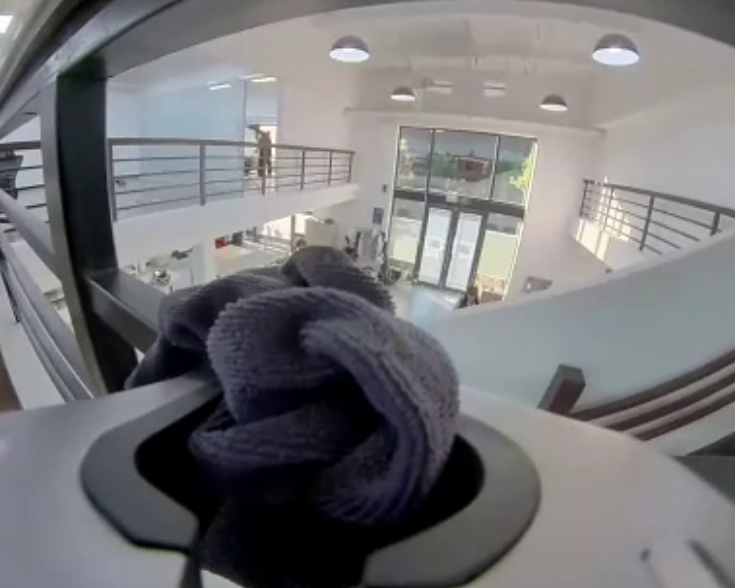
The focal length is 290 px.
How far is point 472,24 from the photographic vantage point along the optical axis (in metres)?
3.345

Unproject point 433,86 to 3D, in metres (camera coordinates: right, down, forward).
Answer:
(1.387, -3.796, 4.680)

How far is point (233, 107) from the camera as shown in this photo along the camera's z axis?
4.216 meters

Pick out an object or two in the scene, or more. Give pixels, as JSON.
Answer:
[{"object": "bunched purple-grey knitted cloth", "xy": [320, 391]}]

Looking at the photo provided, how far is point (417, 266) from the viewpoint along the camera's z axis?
24.951 ft

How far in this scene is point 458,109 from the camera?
5.324m

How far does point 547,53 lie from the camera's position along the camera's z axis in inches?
144.02

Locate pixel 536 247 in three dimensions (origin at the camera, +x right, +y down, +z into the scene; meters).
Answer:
(3.782, -0.911, 6.248)

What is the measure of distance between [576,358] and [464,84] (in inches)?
229.61

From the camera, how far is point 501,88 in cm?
434.2

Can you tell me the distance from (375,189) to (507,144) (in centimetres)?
319.6

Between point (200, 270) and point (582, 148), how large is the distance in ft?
23.725

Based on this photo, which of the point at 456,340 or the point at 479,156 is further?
the point at 479,156

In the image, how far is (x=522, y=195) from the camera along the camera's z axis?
19.850 ft

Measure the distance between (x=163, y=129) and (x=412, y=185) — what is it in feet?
19.274

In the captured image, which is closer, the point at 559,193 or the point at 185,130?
the point at 185,130

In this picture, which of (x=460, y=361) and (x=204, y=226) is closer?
(x=460, y=361)

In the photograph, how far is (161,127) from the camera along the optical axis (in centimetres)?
459.7
